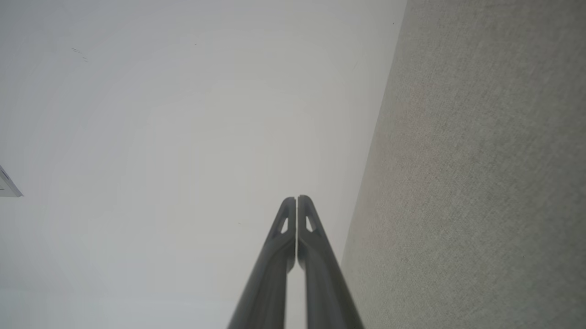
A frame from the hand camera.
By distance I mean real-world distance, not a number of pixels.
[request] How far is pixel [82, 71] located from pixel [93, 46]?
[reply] Between pixel [82, 71] and pixel [93, 46], the distance is 6.0 cm.
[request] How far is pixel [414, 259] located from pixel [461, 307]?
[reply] Between pixel [414, 259] and pixel [461, 307], the distance is 7.0 cm.
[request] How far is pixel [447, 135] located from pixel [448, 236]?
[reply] Between pixel [447, 135] and pixel [448, 236], the distance is 8.8 cm.
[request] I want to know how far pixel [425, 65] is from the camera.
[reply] In this image, the depth of pixel [425, 65] is roughly 24.2 cm.
